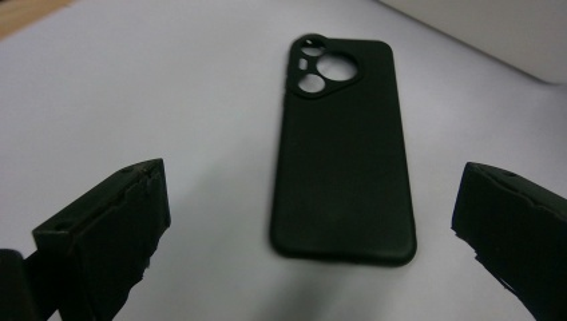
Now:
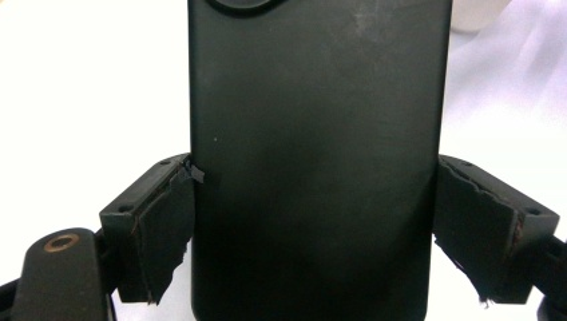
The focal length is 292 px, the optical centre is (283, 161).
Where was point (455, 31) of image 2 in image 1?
[542, 80]
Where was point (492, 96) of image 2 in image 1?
out of view
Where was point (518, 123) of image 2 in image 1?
out of view
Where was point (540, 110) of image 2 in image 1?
out of view
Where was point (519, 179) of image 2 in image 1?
out of view
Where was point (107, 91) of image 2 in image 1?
[171, 88]
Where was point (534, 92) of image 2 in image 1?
out of view
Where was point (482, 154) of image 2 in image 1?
out of view
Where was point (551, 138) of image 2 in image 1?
out of view
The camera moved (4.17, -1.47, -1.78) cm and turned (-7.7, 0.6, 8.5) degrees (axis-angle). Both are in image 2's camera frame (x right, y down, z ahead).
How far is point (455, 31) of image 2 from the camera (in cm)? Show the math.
In image 1: (542, 80)
Lens distortion: small
Corrected for the turn = (542, 80) rotated by (7.7, -0.6, -8.5) degrees = (533, -3)
Shift in x = 533 - 455 = 78 px
Pixels from centre = 533 - 283 = 250 px
Depth = (focal length · move right - pixels from centre · move ahead) / shift = (292 · 4.17 - 250 · (-1.78)) / 78 = (1217.64 - (-445)) / 78 = 1662.64 / 78 = 21.3 cm
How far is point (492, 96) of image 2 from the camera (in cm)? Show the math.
In image 1: out of view, so can't triangulate
Depth ≈ 19.8 cm
